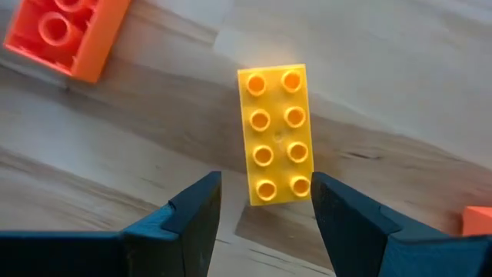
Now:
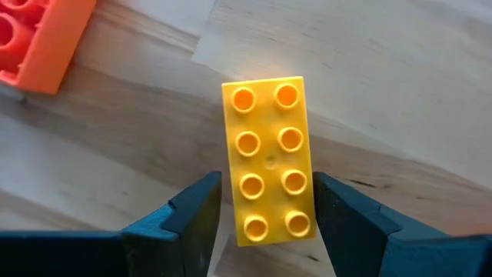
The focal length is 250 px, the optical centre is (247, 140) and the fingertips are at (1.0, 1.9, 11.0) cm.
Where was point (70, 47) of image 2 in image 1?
[109, 42]
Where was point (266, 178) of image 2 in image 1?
[275, 149]
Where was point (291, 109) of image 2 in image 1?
[296, 92]
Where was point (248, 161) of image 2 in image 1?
[260, 135]
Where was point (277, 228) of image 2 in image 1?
[283, 190]
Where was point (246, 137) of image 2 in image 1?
[258, 115]
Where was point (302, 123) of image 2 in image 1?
[304, 104]
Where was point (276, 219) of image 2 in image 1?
[283, 182]
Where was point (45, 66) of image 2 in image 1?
[92, 59]
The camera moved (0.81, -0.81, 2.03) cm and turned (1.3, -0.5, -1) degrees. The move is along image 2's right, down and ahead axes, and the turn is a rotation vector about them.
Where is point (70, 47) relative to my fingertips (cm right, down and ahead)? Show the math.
Same point in image 1: (109, 42)
Lens distortion: small
With the camera's turn undone = (109, 42) rotated by (-1.3, 0.5, 1) degrees = (115, 47)
Disparity in x = 115 - 70 = 45 px
Pixels from centre = 115 - 247 = -132 px
Depth = (focal length * move right - pixels from centre * move ahead) / disparity = (250 * 0.81 - (-132) * 2.03) / 45 = (202.5 - (-267.96)) / 45 = 470.46 / 45 = 10.5 cm
Right of the camera = (x - centre x) * depth / focal length = (70 - 247) * 10.5 / 250 = -7.4 cm
Down from the camera = (y - centre y) * depth / focal length = (47 - 140) * 10.5 / 250 = -3.9 cm
Offset = (right, down, depth) - fingertips = (-7.4, -3.9, 10.5) - (1.0, 1.9, 11.0) = (-8.4, -5.8, -0.5) cm
Is that point where the fingertips would close? no
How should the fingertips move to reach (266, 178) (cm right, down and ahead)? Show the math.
Same point in image 1: (275, 149)
Lens distortion: small
With the camera's turn undone = (275, 149) rotated by (-1.3, 0.5, 1) degrees = (277, 155)
Disparity in y = 155 - 178 = -23 px
Pixels from centre = 155 - 140 = 15 px
Depth = (focal length * move down - pixels from centre * move ahead) / disparity = (250 * (-0.81) - 15 * 2.03) / (-23) = (-202.5 - 30.45) / (-23) = -232.95 / (-23) = 10.1 cm
Right of the camera = (x - centre x) * depth / focal length = (266 - 247) * 10.1 / 250 = 0.8 cm
Down from the camera = (y - centre y) * depth / focal length = (178 - 140) * 10.1 / 250 = 1.5 cm
Offset = (right, down, depth) - fingertips = (0.8, 1.5, 10.1) - (1.0, 1.9, 11.0) = (-0.2, -0.4, -0.9) cm
Is that point where the fingertips would close? yes
